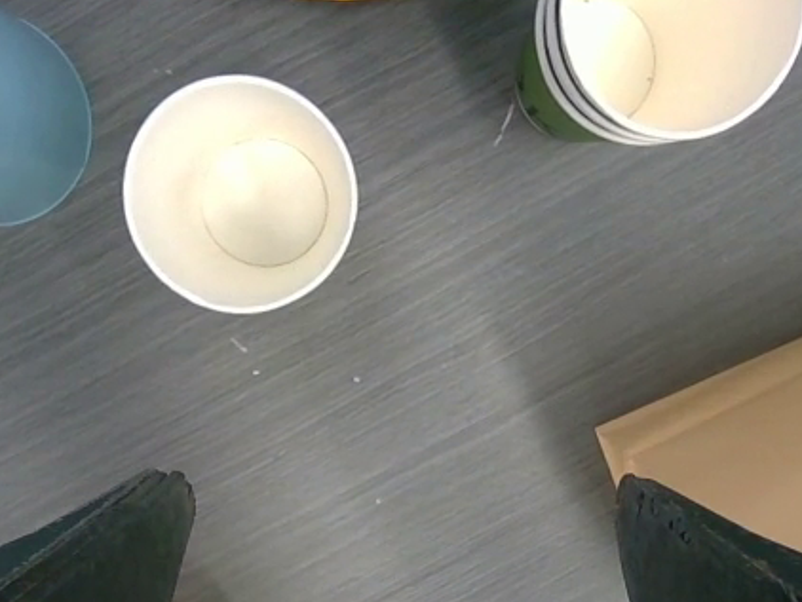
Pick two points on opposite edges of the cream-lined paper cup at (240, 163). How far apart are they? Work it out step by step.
Physical span ≈ 8.8 cm
Edge pixels: (240, 76), (240, 312)
Span in pixels = 312 − 76 = 236 px
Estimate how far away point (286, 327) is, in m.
0.410
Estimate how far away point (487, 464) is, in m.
0.436
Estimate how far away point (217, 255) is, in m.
0.350
